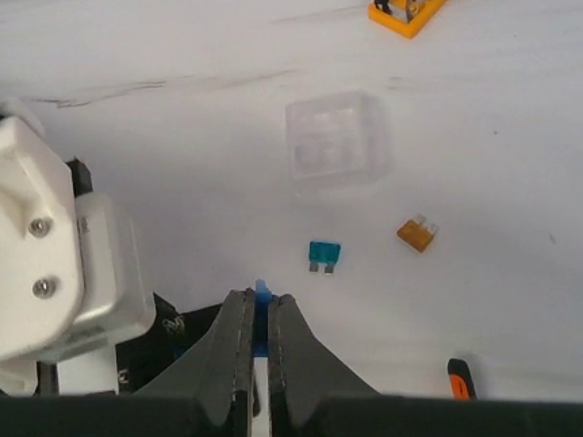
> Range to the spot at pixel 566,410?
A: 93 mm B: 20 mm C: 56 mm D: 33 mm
D
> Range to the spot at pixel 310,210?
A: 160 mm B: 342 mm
B
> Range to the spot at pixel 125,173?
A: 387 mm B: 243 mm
A
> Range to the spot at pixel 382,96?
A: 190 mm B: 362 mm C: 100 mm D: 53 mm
B
